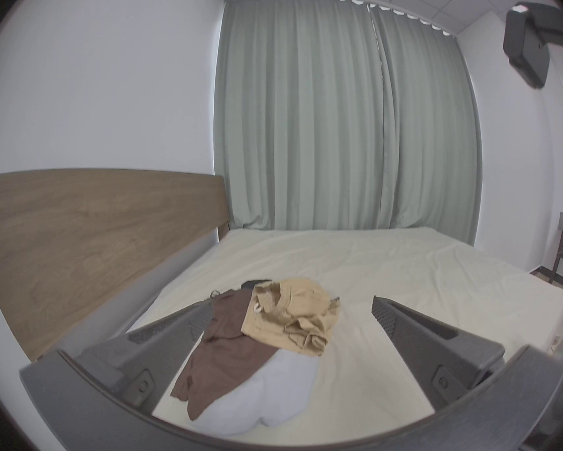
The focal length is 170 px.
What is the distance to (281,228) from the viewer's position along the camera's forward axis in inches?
60.05

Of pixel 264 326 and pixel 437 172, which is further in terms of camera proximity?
pixel 437 172

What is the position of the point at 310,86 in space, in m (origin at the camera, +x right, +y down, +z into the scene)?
(0.240, -1.186, 1.177)

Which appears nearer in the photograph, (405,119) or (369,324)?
(369,324)

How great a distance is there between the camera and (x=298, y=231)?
1.434 m

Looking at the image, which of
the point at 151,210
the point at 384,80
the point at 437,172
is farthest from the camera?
the point at 437,172

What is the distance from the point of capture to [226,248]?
3.455ft

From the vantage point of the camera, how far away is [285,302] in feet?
1.342

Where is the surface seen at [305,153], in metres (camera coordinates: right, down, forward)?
(0.192, -0.591, 1.321)

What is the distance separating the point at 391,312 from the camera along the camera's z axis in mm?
74

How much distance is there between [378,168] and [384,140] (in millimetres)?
255

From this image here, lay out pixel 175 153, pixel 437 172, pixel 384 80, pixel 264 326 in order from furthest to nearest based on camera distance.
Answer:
pixel 437 172 > pixel 384 80 > pixel 175 153 > pixel 264 326

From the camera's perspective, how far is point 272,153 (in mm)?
1348

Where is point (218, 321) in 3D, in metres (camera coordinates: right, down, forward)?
(-0.170, 0.258, 0.411)

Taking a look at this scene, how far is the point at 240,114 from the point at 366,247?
140.5 cm

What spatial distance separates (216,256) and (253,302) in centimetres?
54.4

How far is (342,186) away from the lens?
4.619 feet

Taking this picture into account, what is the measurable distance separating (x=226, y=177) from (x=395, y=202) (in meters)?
1.564

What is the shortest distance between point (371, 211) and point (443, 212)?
890 mm

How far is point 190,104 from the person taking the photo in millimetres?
918

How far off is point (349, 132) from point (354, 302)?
4.280 feet

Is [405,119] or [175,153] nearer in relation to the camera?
[175,153]

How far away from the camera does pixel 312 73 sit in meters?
1.158
